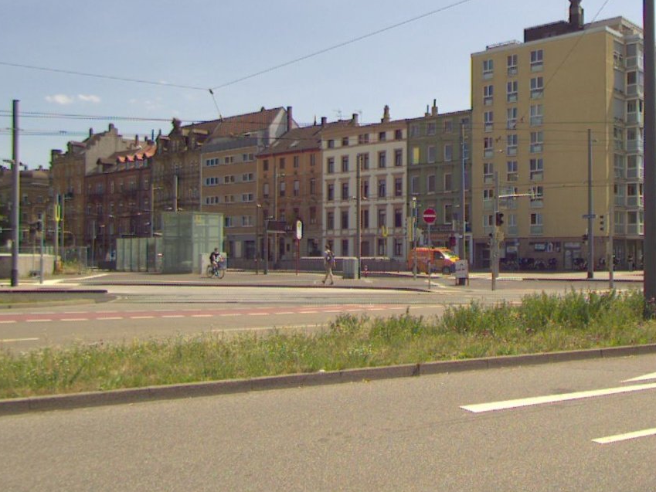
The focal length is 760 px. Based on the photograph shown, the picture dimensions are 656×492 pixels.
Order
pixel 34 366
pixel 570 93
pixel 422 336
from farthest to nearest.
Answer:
pixel 570 93, pixel 422 336, pixel 34 366

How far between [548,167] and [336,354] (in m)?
70.8

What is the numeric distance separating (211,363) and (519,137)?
74282 mm

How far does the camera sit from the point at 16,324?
14080 millimetres

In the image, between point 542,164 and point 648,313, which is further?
point 542,164

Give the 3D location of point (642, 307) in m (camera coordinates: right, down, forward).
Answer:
(5.68, 1.07, 13.38)

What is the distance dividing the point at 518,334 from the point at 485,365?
2292mm

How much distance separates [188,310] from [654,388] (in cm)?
1191

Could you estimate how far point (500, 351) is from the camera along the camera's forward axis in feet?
31.0

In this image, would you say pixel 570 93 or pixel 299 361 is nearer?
pixel 299 361

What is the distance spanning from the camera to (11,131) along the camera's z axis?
1222 inches

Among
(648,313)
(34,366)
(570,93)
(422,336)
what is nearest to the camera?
(34,366)

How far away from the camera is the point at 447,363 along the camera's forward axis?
8738 mm

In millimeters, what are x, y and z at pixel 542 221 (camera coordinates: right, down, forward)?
(21916, -2406, 76173)

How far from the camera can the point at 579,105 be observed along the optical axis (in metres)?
73.4

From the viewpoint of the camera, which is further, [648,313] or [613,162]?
[613,162]

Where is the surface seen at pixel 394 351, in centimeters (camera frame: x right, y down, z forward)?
(85, 128, 963)

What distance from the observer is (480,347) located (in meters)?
9.61

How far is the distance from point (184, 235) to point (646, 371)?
158ft

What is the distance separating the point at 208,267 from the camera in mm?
47878

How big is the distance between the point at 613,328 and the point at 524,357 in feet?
8.93

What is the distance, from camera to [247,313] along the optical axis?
17075 mm

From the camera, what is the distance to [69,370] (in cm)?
736
